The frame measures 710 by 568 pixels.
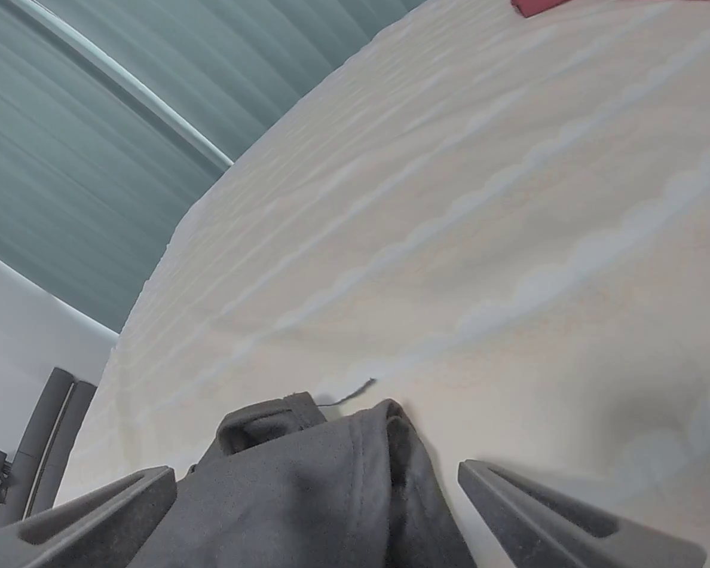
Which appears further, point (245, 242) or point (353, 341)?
point (245, 242)

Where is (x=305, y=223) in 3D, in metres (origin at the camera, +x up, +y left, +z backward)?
(0.061, 0.049, -0.305)

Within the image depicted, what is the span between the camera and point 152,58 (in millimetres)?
1000

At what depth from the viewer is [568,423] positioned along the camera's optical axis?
0.284 feet

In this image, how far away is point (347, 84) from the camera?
64.8 centimetres

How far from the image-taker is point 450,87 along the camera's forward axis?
296 millimetres

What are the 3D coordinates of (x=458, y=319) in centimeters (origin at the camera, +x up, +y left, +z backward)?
(-1.5, -4.7, -13.7)

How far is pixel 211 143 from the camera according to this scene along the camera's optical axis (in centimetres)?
130.7

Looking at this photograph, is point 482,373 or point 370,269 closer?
point 482,373

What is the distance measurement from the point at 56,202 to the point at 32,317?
802 millimetres

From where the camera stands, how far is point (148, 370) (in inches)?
14.35

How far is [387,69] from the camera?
0.513m

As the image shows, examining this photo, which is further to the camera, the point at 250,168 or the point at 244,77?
the point at 244,77

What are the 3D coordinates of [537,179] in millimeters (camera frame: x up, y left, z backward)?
(58, -100, -157)

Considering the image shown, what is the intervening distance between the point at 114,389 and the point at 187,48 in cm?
136.4

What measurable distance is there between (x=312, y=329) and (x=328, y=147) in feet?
1.012

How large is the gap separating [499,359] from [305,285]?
154mm

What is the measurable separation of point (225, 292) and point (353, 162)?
201 mm

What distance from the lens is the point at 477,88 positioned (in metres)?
0.258

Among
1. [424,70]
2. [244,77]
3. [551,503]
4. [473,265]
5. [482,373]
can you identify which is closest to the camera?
[551,503]

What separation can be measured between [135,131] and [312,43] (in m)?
0.913

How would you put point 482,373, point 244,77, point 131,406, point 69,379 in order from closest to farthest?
1. point 482,373
2. point 131,406
3. point 244,77
4. point 69,379

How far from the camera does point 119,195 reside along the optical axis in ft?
4.428
